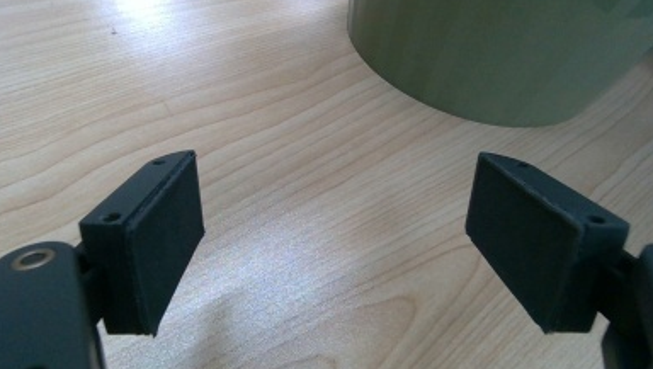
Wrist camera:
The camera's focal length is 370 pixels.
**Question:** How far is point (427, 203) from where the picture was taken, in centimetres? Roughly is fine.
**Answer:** 16cm

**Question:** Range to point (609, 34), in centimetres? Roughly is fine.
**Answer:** 15cm

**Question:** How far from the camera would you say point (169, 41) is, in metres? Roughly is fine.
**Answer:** 0.21m

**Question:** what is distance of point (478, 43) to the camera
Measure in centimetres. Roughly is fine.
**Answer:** 16cm

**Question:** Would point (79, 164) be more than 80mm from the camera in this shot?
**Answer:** Yep

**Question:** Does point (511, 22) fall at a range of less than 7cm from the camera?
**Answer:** Nope

